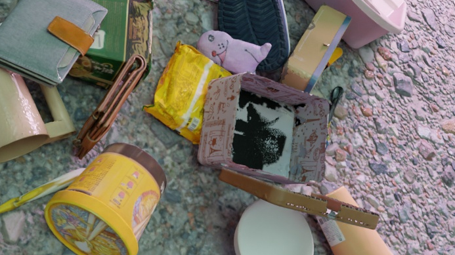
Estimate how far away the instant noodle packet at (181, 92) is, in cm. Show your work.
Endpoints: (207, 57), (169, 128)
Physical span ≈ 11.6 cm
Span in the image = √((207 - 169)² + (128 - 57)²) = 81 px
Focal length ≈ 600 px
Depth = focal length · physical span / span in the image = 600 · 11.6 / 81 = 85.9 cm
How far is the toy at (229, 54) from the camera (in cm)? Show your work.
Endpoints: (196, 44), (264, 60)
Physical span ≈ 10.5 cm
Span in the image = √((264 - 196)² + (60 - 44)²) = 70 px
Depth = focal length · physical span / span in the image = 600 · 10.5 / 70 = 90.0 cm
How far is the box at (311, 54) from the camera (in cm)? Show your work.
Endpoints: (339, 11), (293, 88)
Physical span ≈ 14.3 cm
Span in the image = √((339 - 293)² + (88 - 11)²) = 90 px
Depth = focal length · physical span / span in the image = 600 · 14.3 / 90 = 95.3 cm
